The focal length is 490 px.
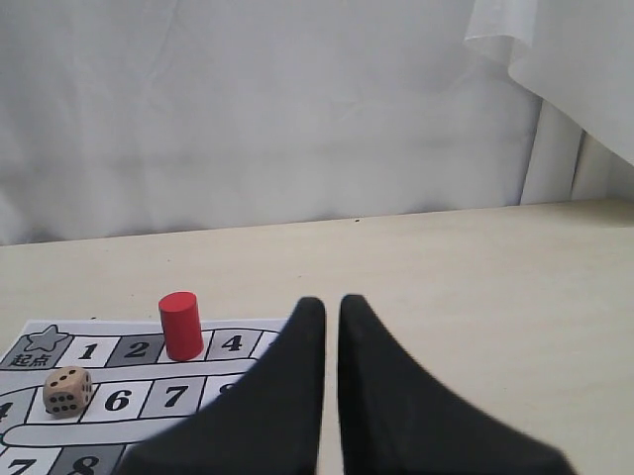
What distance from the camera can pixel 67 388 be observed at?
391 mm

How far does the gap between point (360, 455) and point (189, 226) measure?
68.8cm

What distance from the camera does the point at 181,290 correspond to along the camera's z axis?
577 millimetres

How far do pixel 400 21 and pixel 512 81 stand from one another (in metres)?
0.195

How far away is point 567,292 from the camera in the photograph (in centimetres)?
55.5

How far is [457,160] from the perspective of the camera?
0.753 m

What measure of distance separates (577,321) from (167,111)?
1.800ft

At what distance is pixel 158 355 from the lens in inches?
18.38

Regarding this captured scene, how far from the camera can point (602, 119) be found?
2.263 ft

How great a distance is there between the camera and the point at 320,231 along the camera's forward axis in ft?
2.382

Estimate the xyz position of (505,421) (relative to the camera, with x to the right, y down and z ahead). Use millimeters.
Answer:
(148, 158, 383)

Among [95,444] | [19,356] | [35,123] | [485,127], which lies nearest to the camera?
[95,444]

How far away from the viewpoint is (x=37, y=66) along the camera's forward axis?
0.611 metres

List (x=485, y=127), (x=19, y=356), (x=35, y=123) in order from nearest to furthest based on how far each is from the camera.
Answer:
(x=19, y=356) < (x=35, y=123) < (x=485, y=127)

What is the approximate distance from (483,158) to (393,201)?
153 millimetres

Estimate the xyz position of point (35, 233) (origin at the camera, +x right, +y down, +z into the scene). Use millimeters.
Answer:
(-404, 22, 710)

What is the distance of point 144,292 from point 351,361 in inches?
20.86

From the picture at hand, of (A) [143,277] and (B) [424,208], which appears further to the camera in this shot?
(B) [424,208]

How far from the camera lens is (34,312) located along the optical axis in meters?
0.543

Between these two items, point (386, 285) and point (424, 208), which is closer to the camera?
point (386, 285)

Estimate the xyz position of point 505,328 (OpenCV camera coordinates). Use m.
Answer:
(0.191, 0.111, 0.495)

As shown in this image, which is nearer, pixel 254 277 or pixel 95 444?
pixel 95 444

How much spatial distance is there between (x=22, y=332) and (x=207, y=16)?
0.421 m
